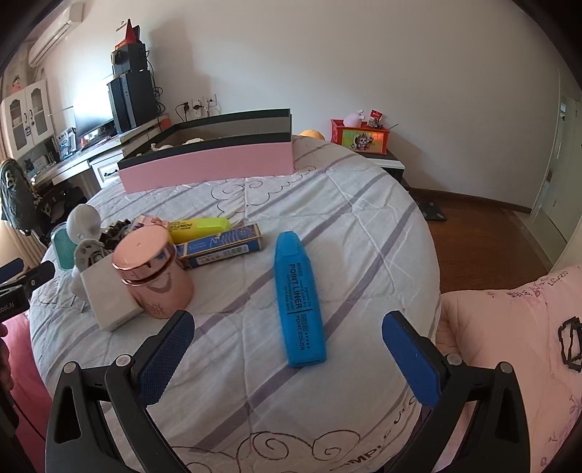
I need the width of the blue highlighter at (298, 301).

Maybe 2.4 cm.

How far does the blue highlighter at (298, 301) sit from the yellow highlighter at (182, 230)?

~13.0 cm

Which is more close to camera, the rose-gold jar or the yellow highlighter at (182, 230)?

Going with the rose-gold jar.

